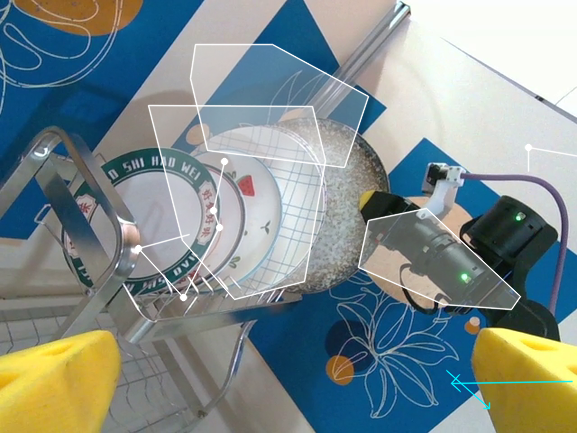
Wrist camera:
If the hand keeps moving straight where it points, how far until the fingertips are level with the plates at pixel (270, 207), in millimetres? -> 357 millimetres
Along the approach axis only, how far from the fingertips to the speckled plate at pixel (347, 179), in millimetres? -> 399 millimetres
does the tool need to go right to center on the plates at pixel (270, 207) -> no
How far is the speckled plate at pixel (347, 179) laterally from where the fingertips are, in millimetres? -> 77 millimetres to the right
